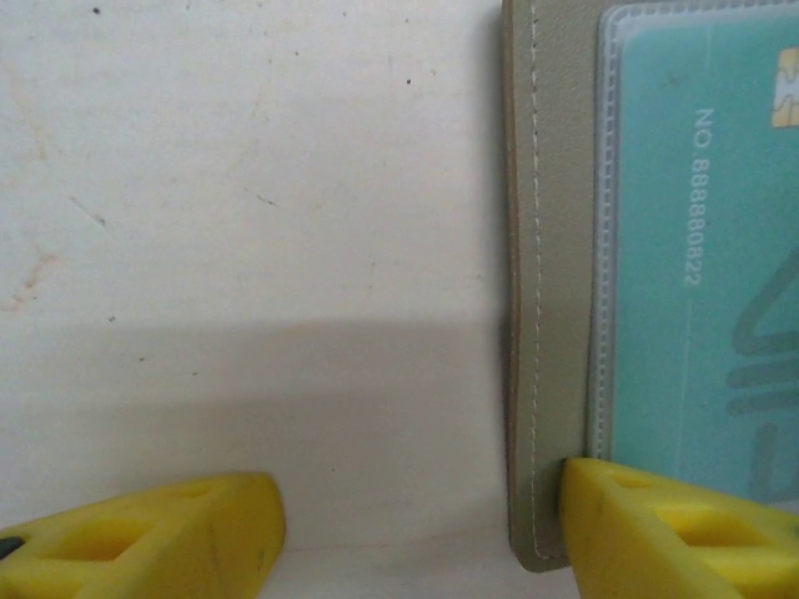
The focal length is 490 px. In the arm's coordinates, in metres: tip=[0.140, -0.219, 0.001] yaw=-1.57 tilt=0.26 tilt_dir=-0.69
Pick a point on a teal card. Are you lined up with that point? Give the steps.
Teal card: pixel (694, 383)
Going straight down, the gripper lands at: (408, 481)
Error right in the image ~ 0.048 m
Error up in the image ~ 0.022 m
Image right, in the arm's axes = (cos(yaw), sin(yaw)) = (cos(-1.57), sin(-1.57)) = (0.001, -1.000)
Image up, in the arm's axes = (-sin(yaw), cos(yaw)) = (1.000, 0.001)
Move = error right * image right + error up * image up = 0.048 * (0.001, -1.000) + 0.022 * (1.000, 0.001) = (0.022, -0.048) m
New position = tip + move = (0.140, -0.219) + (0.022, -0.048) = (0.162, -0.267) m
Length of the move = sqrt(0.022**2 + (-0.048)**2) = 0.053 m
Lined up (within 0.02 m)? 0.053 >= 0.02, so no
